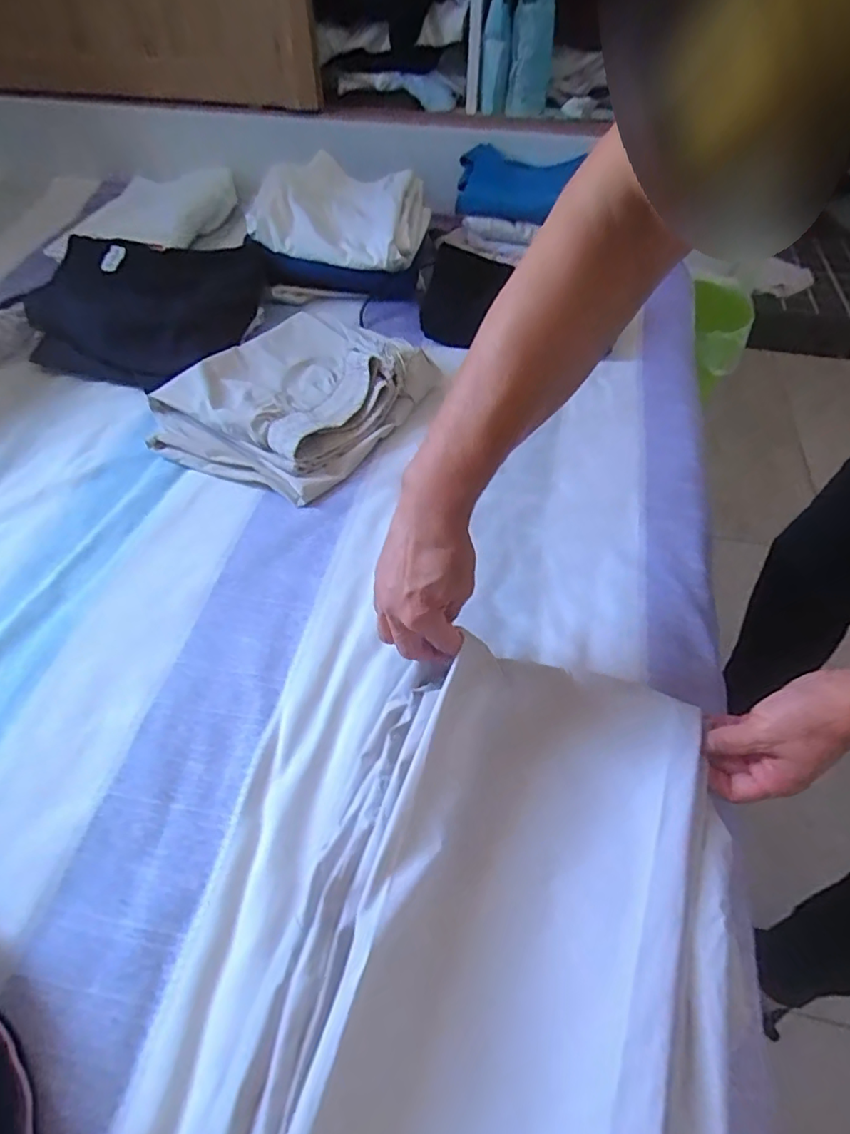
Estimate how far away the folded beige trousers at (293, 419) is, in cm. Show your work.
Opposite edges: (147, 441), (439, 374)
Physical size ≈ 36.7 cm
Apparent size = √((439 - 147)² + (441 - 374)²) = 300 px
Focal length ≈ 560 px
Depth = focal length × physical size / apparent size = 560 × 36.7 / 300 = 68.5 cm
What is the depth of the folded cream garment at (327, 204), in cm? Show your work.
Opposite edges: (256, 193), (426, 230)
Physical size ≈ 26.5 cm
Apparent size = √((426 - 256)² + (230 - 193)²) = 174 px
Depth = focal length × physical size / apparent size = 560 × 26.5 / 174 = 85.3 cm
